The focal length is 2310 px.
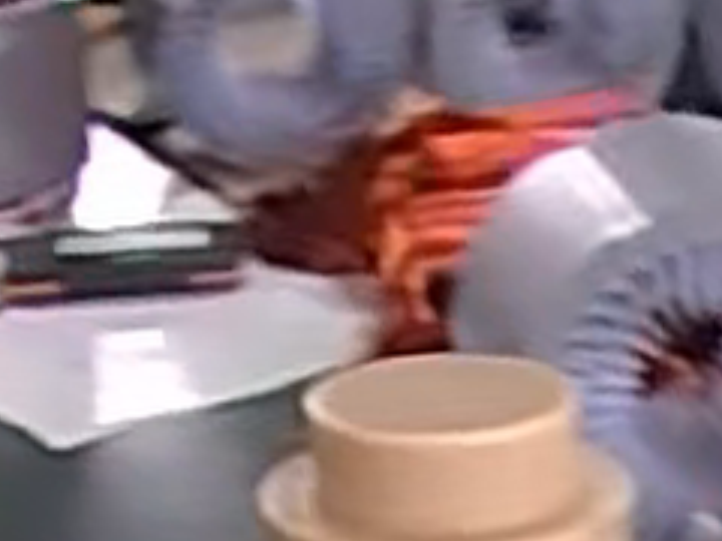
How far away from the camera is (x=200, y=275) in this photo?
128.6 centimetres

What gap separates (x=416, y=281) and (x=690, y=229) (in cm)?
32.2

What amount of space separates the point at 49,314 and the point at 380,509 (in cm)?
55.5

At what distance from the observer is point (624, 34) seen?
160.9 centimetres

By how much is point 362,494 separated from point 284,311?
0.53m

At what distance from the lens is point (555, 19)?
1594 millimetres

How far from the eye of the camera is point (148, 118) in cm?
157.2

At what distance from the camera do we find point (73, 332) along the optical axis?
1225 mm

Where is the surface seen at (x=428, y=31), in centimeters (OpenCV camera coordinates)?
(4.6, -16.4, 161.6)

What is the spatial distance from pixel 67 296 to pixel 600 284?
0.48 m

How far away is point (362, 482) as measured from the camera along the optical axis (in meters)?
0.73

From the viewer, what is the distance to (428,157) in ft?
4.10

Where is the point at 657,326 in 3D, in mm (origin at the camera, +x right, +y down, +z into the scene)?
(111, 21, 889)

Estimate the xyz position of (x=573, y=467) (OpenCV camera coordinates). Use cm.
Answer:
(6.6, 6.2, 73.0)

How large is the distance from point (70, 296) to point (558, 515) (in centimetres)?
59.3

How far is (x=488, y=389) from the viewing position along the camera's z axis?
2.498 feet

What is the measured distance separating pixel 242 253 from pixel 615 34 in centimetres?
41.4

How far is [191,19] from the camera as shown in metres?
1.47
